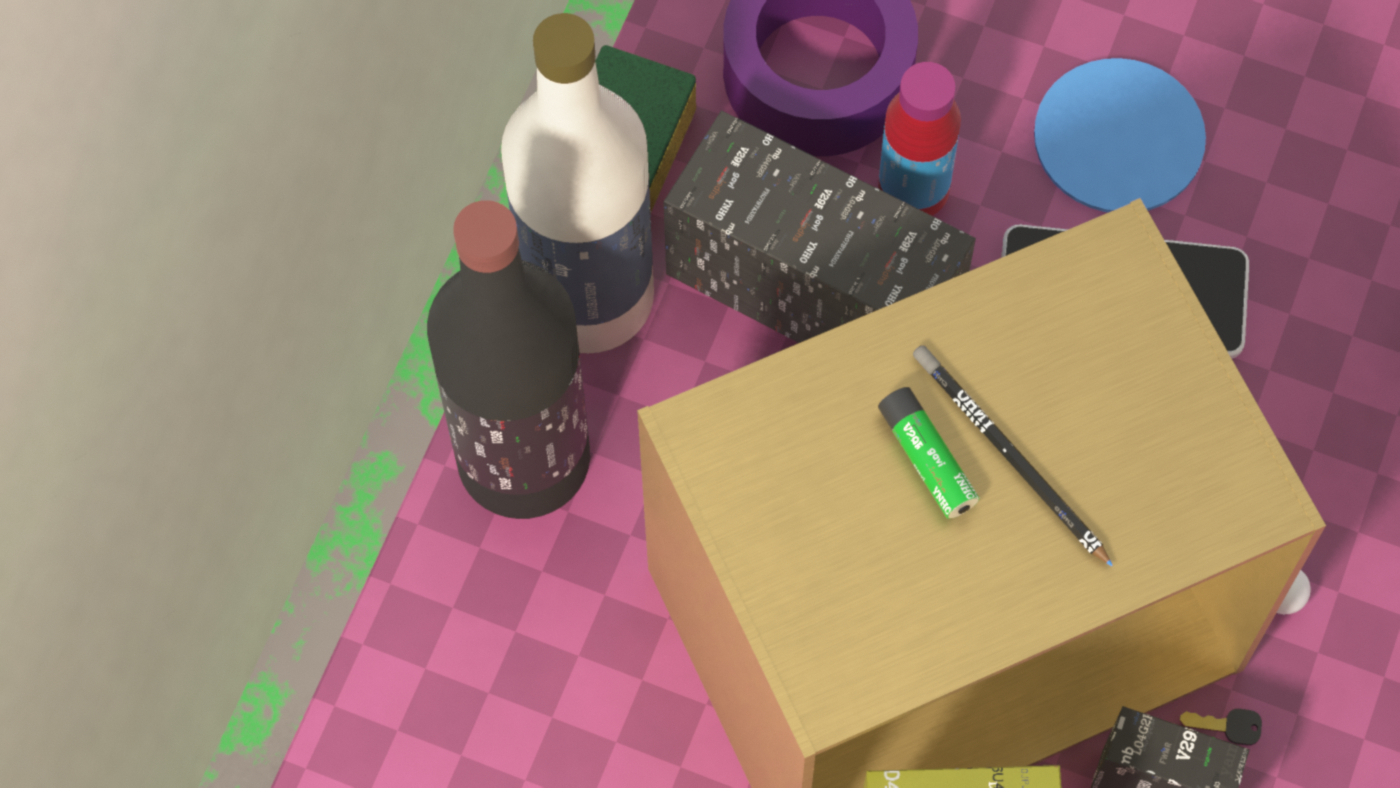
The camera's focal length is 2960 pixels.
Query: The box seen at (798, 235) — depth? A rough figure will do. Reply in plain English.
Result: Depth: 1.6m.
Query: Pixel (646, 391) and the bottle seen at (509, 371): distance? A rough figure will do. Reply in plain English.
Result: It comes to 0.2m.
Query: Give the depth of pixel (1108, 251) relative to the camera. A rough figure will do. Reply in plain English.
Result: Close to 1.5m.
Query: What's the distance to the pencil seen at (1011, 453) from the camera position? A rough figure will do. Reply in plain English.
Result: 1.4m from the camera.
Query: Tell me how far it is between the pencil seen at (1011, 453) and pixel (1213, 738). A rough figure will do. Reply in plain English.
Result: Roughly 0.2m.
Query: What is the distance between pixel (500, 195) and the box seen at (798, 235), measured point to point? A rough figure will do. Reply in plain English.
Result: approx 0.9m
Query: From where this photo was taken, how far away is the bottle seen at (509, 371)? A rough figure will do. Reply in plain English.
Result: 1.5m, roughly.
